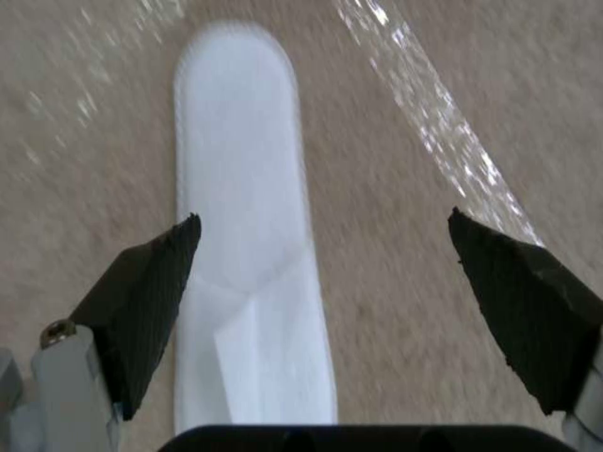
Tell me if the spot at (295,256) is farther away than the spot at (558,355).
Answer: Yes
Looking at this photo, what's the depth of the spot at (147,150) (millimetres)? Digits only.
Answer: 199
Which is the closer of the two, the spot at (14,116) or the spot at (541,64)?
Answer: spot at (14,116)
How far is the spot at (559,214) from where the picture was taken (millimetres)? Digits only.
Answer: 268
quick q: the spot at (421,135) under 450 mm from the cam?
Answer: Yes
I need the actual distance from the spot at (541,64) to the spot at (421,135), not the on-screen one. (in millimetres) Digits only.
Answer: 128
